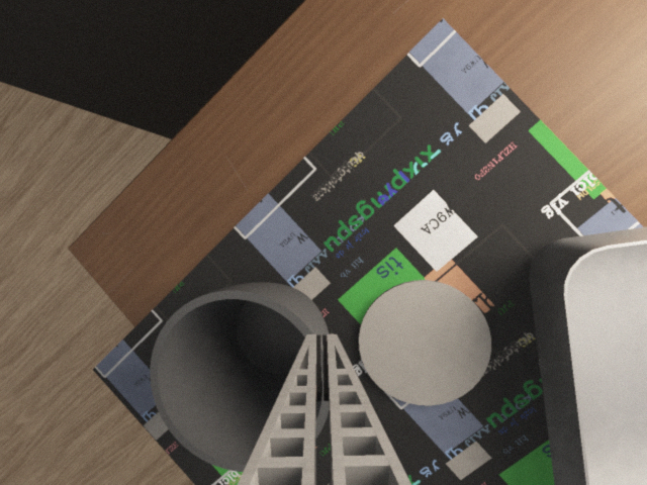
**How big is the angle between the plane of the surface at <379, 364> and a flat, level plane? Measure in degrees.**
0

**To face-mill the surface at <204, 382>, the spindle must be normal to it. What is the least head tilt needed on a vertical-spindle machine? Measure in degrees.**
80

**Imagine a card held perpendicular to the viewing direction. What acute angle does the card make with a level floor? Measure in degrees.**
10

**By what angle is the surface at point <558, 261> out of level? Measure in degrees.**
90

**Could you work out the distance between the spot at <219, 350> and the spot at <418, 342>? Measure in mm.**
151

